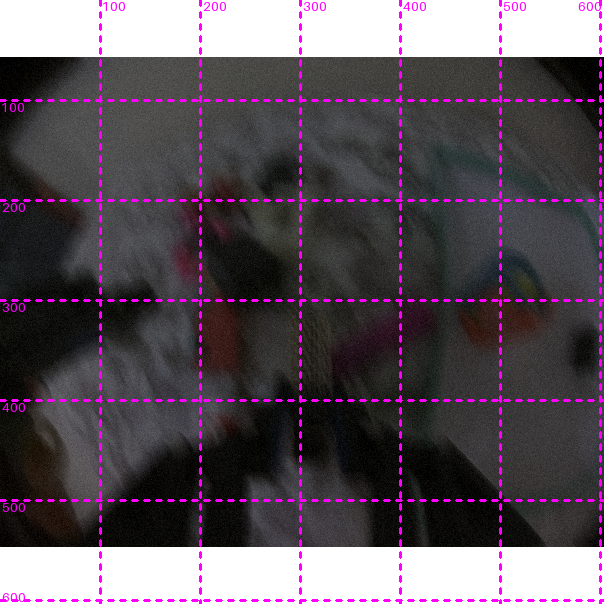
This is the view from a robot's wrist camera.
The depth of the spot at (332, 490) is 5.0 in.
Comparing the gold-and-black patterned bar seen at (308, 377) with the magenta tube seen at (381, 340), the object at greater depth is the magenta tube.
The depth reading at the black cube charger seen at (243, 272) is 5.6 in.
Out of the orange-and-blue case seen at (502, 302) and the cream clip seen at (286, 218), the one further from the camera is the cream clip.
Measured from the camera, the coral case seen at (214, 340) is 6.2 in away.
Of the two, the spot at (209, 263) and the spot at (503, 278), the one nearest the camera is the spot at (503, 278).
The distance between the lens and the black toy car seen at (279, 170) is 7.0 in.
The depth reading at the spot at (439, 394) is 5.0 in.
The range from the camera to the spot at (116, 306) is 3.8 in.
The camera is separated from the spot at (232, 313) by 6.6 in.
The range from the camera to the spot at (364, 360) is 5.5 in.
